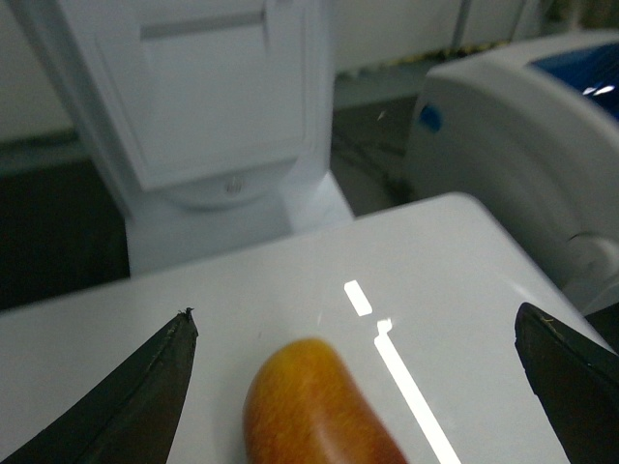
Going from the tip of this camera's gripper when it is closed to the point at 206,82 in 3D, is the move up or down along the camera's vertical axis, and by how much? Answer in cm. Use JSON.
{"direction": "up", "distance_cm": 11.8}

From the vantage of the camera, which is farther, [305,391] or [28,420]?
[28,420]

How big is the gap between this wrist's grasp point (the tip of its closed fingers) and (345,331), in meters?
0.137

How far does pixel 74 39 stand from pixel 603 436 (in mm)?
257

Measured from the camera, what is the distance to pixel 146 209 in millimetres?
311

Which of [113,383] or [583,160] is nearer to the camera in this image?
[113,383]

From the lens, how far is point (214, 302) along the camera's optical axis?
24.3cm

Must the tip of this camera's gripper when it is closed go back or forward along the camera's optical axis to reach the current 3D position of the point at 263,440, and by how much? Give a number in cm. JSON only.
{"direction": "forward", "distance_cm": 6.3}

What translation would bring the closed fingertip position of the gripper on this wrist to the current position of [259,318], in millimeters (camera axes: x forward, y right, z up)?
(136, -45, -25)

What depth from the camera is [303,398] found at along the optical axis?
164 mm

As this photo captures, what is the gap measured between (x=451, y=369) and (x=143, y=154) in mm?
232

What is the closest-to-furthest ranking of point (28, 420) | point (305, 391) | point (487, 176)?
point (305, 391)
point (28, 420)
point (487, 176)

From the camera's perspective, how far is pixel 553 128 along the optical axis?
0.240 m

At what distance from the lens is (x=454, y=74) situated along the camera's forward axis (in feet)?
0.984

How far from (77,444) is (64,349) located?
0.646 feet

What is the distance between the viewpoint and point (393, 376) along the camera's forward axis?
8.48 inches

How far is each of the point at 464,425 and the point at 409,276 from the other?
95 mm

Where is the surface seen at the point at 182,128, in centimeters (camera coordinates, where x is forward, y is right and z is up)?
(25.0, -8.9, 7.3)

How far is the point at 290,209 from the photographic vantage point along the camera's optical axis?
1.141 feet

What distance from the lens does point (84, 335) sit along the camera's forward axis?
0.748 ft

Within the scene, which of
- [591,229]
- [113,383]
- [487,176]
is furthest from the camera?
[487,176]

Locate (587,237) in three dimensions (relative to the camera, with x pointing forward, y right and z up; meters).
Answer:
(0.245, 0.169, 0.002)

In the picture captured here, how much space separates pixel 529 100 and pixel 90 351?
1.018ft

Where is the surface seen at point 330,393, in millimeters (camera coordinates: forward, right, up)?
(167, 5, -66)

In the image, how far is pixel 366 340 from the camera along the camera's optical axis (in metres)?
0.230

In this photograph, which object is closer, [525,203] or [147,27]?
[147,27]
